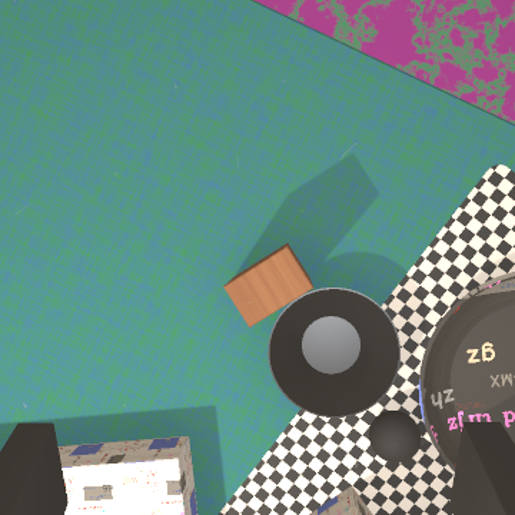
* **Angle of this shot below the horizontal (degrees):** 86
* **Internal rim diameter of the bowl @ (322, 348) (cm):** 10
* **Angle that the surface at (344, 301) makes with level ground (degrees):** 50
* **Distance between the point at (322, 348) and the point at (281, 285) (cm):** 10
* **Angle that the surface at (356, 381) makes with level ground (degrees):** 50
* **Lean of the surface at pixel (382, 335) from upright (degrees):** 40
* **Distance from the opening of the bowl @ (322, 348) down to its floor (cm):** 3
